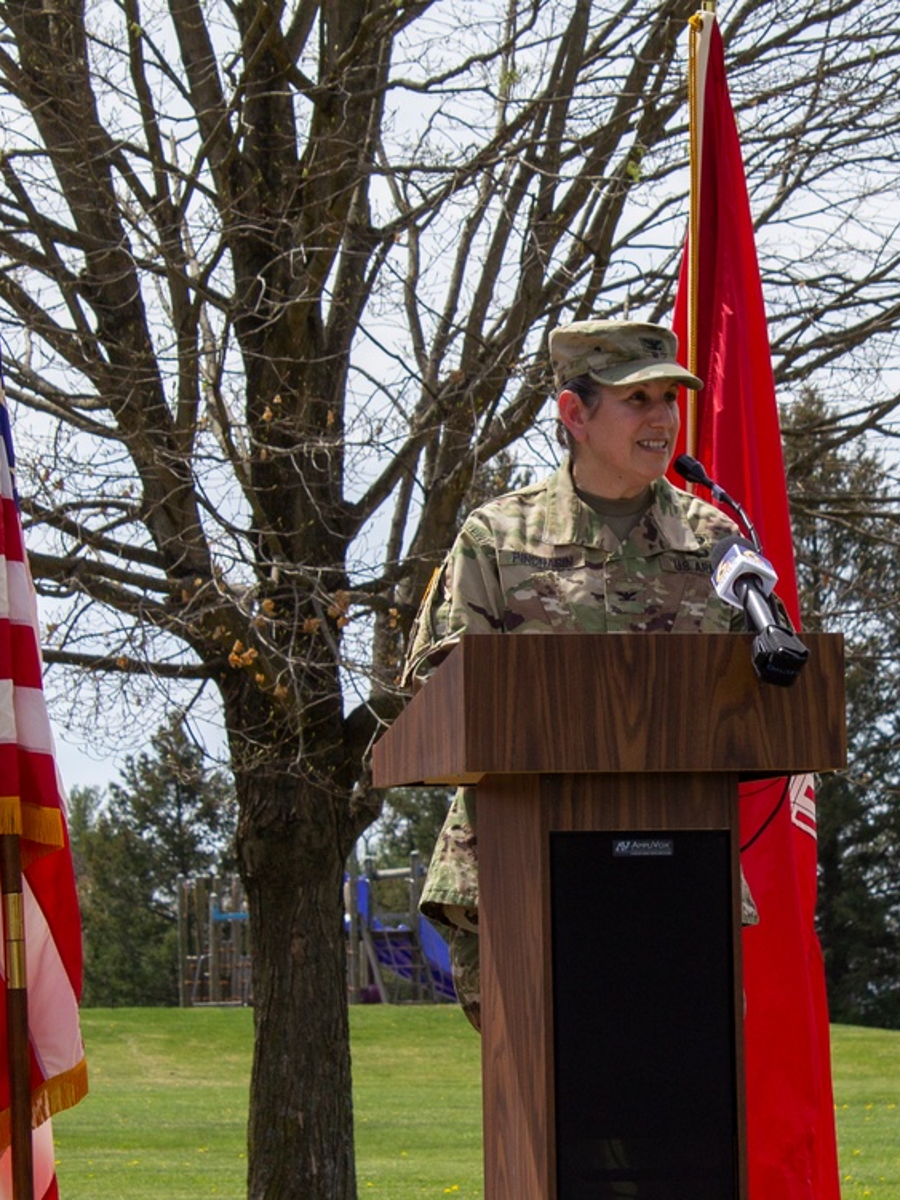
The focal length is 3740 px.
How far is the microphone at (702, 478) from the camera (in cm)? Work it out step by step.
Edge pixels: (674, 460), (762, 545)
Actual span across the view ≈ 22.7 cm
Apparent span = √((762 - 674)² + (545 - 460)²) = 122 px
Distance from the camera = focal length · actual span / apparent span = 3740 · 22.7 / 122 = 695.9 cm
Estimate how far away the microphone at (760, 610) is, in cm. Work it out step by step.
Edge pixels: (723, 540), (795, 681)
Actual span across the view ≈ 23.0 cm
Apparent span = √((795 - 723)² + (681 - 540)²) = 158 px
Distance from the camera = focal length · actual span / apparent span = 3740 · 23.0 / 158 = 544.4 cm
